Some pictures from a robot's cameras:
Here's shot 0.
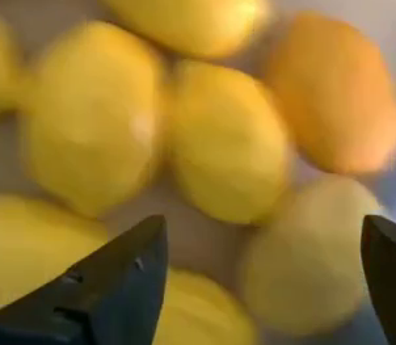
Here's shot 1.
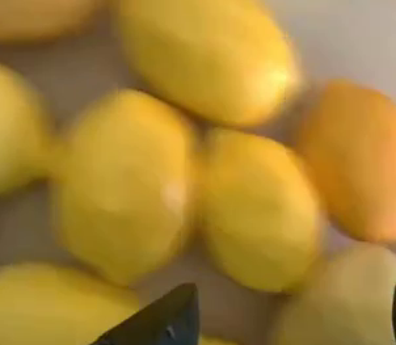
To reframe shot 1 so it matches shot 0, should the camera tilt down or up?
down

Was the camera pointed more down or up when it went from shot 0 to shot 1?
up

